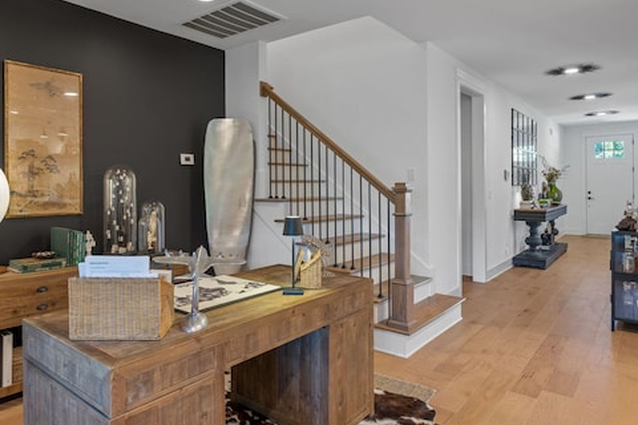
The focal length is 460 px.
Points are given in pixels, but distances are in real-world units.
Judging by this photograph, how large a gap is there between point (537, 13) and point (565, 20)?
0.35 meters

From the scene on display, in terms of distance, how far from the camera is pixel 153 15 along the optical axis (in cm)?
340

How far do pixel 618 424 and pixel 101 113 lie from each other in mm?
3757

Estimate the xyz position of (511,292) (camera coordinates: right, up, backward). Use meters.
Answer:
(2.16, -0.90, -5.51)

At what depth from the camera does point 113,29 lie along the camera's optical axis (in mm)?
3408

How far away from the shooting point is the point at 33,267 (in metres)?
2.66

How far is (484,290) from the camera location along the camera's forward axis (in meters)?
5.62

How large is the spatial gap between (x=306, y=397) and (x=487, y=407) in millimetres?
1116

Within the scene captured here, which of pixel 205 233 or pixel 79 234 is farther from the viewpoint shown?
pixel 205 233

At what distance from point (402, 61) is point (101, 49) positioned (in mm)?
2721

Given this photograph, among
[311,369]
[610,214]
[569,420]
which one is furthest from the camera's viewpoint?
[610,214]

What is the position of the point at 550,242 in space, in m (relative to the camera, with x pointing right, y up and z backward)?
(3.89, -0.49, -8.23)

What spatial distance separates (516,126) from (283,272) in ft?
19.5

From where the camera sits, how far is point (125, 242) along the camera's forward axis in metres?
3.31

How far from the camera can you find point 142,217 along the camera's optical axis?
3.41m

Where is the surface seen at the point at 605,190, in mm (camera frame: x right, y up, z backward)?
(6245, 508, -10714)

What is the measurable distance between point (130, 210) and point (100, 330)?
2079 mm

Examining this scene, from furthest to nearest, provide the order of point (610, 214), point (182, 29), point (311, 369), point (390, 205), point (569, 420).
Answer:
point (610, 214) → point (390, 205) → point (182, 29) → point (569, 420) → point (311, 369)

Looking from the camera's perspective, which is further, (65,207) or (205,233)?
(205,233)

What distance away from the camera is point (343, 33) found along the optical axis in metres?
4.82

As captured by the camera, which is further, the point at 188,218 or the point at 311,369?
the point at 188,218

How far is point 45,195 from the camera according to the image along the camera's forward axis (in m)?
3.03

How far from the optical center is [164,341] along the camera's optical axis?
4.81 feet
